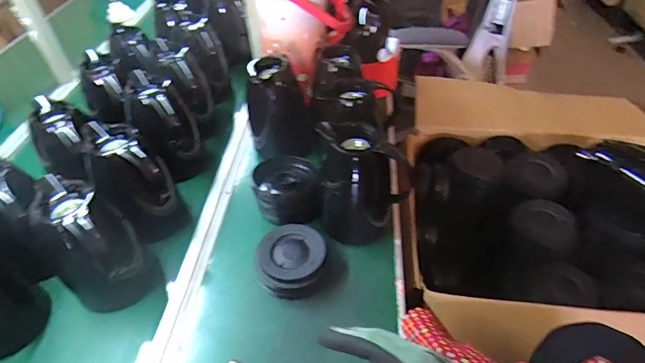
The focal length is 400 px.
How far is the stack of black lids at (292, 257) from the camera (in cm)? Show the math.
Opposite edges: (292, 224), (292, 299)
Real size ~ 12.4 cm
Size in pixels = 299 - 224 = 75 px
Depth = focal length * real size / size in pixels = 400 * 12.4 / 75 = 66.1 cm
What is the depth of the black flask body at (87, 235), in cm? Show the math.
Opposite edges: (39, 179), (135, 303)
Real size ~ 23.7 cm
Size in pixels = sqrt((135 - 39)**2 + (303 - 179)**2) = 157 px
Depth = focal length * real size / size in pixels = 400 * 23.7 / 157 = 60.4 cm
